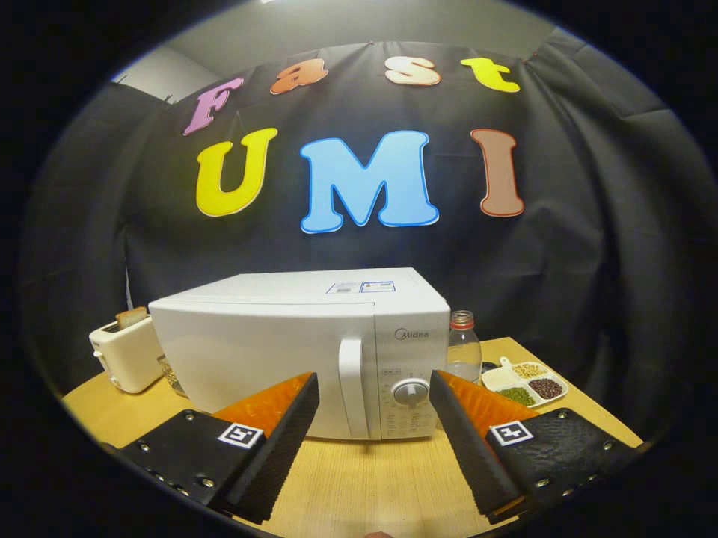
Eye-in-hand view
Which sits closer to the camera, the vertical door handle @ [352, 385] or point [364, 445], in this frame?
The vertical door handle @ [352, 385]
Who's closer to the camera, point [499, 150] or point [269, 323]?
Point [269, 323]
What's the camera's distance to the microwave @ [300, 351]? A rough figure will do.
Approx. 214 mm
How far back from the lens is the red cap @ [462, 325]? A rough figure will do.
Approx. 241 mm
